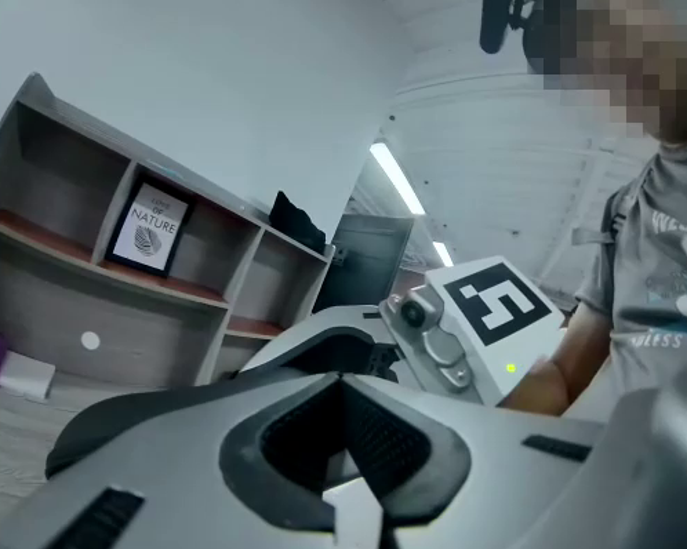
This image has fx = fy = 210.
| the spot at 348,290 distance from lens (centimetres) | 116.9 |
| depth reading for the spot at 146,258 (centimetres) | 36.3 |
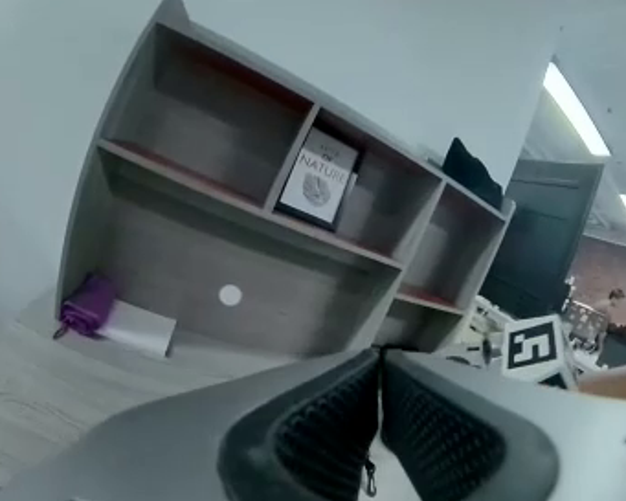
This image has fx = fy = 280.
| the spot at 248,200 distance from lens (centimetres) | 51.1 |
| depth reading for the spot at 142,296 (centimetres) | 61.1 |
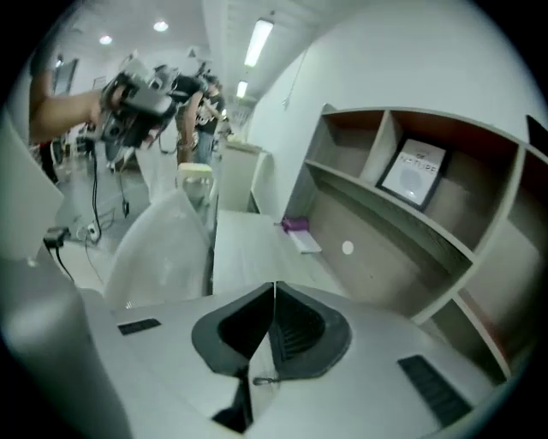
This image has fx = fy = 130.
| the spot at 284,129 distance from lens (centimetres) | 114.3 |
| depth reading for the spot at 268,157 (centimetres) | 151.7 |
